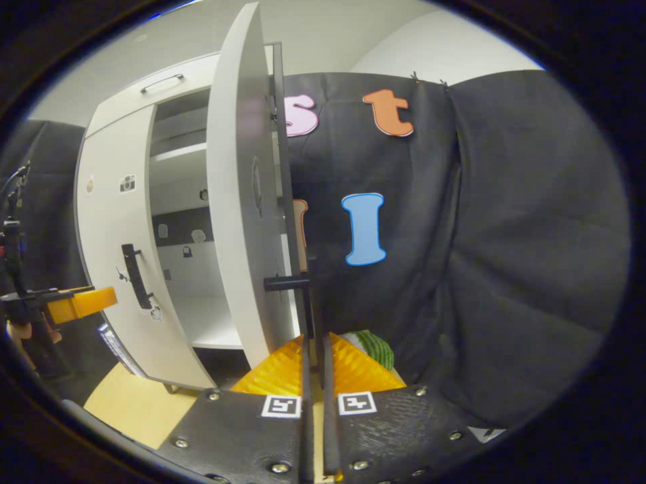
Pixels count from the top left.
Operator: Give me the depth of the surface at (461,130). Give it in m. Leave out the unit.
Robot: 0.401
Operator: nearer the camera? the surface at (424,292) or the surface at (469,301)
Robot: surface at (469,301)
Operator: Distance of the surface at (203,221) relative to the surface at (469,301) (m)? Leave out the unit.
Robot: 0.811
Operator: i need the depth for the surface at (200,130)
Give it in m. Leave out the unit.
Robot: 0.455
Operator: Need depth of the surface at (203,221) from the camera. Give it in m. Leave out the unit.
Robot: 0.557
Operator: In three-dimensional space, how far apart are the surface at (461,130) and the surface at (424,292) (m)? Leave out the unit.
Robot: 0.541
